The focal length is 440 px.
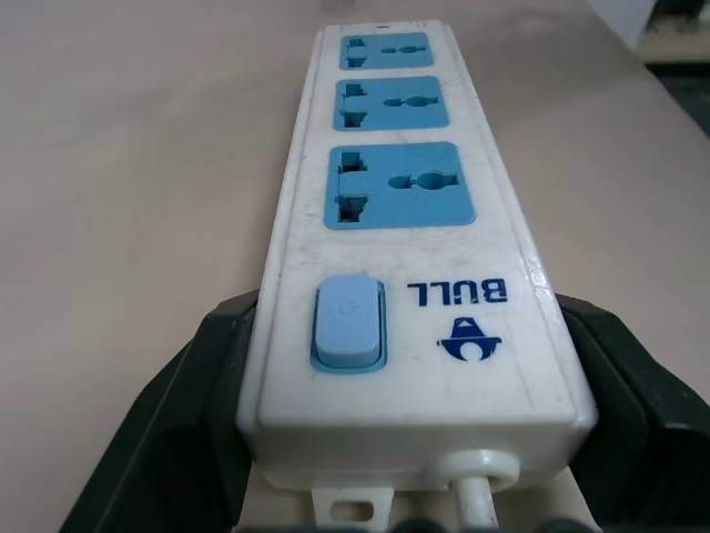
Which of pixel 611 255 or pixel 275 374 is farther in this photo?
pixel 611 255

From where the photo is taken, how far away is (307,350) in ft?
0.236

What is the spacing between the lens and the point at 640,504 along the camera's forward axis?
2.50 inches

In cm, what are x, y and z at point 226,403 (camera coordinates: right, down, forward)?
(-1.9, 2.0, 6.6)

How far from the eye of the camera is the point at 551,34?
24.7 cm

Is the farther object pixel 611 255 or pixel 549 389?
pixel 611 255

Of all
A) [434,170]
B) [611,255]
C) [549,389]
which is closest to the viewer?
[549,389]

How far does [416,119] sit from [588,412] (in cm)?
8.7

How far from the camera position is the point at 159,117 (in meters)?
0.200

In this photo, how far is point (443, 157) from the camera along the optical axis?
10.8 cm

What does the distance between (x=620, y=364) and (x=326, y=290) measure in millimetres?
48

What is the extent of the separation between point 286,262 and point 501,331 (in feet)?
0.138

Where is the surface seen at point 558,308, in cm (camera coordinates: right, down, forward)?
(3.5, 0.7, 7.5)

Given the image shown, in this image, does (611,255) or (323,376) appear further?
(611,255)

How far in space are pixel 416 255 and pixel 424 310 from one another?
13 millimetres

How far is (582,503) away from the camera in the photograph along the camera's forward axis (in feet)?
0.278

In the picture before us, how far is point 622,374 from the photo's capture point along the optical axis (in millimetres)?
64

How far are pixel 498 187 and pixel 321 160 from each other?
0.144 feet

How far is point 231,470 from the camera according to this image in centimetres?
6.6

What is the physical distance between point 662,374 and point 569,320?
16 millimetres

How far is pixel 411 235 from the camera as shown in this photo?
3.53 inches

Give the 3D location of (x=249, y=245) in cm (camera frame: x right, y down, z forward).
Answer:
(-3.4, -0.7, 14.1)

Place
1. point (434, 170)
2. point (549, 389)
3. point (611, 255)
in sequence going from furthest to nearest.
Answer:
point (611, 255) > point (434, 170) > point (549, 389)
